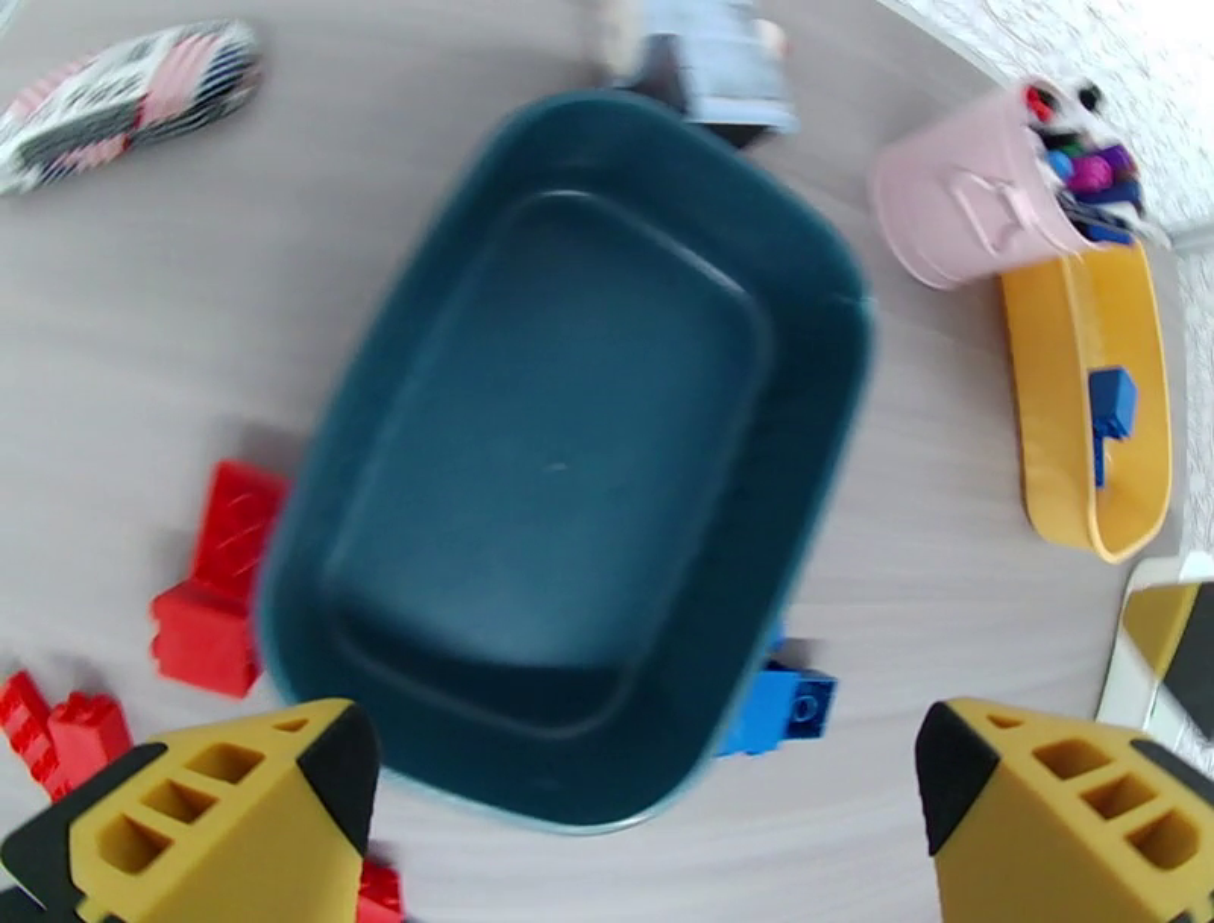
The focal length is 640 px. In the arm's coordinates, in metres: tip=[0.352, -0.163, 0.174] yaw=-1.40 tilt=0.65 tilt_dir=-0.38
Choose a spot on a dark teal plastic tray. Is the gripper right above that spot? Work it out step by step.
Dark teal plastic tray: at (545, 527)
Where the gripper would land: (474, 597)
Offset right in the image ≈ 0.029 m
Offset up in the image ≈ 0.028 m
Image right, in the arm's axes = (cos(yaw), sin(yaw)) = (cos(-1.40), sin(-1.40)) = (0.170, -0.985)
Image up, in the arm's axes = (-sin(yaw), cos(yaw)) = (0.985, 0.170)
Move = offset right × image right + offset up × image up = 0.029 × (0.170, -0.985) + 0.028 × (0.985, 0.170) = (0.033, -0.024) m
Goal = tip + move = (0.352, -0.163) + (0.033, -0.024) = (0.385, -0.187) m
Distance to move = √(0.033² + (-0.024)²) = 0.041 m
Lined up (within 0.02 m)? 0.041 ≥ 0.02, so no
